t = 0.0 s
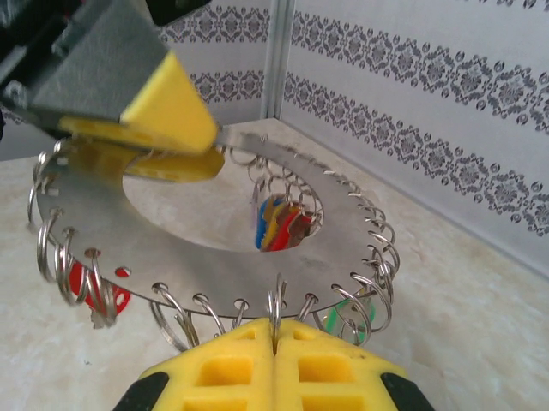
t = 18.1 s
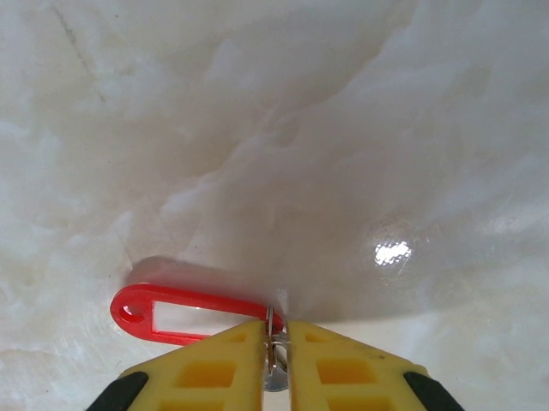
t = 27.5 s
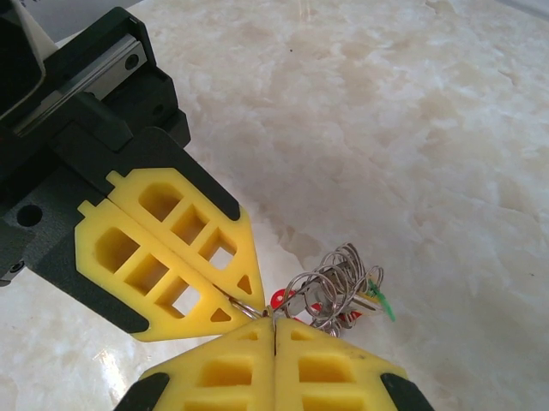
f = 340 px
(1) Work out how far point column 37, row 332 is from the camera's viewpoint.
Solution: 292 millimetres.
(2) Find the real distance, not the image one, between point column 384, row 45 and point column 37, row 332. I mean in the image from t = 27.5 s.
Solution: 491 millimetres.
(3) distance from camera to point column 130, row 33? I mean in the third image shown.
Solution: 113 millimetres.
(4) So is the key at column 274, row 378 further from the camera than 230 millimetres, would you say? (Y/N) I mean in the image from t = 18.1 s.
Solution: N.
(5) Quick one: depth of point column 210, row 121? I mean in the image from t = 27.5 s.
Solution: 397 millimetres.
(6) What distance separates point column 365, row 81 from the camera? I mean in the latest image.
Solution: 399 millimetres.
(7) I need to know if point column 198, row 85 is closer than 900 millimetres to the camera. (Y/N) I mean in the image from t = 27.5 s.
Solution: Y.
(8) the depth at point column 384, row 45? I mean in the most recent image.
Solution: 429 millimetres.
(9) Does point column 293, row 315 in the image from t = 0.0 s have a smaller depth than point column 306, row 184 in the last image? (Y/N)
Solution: Y.
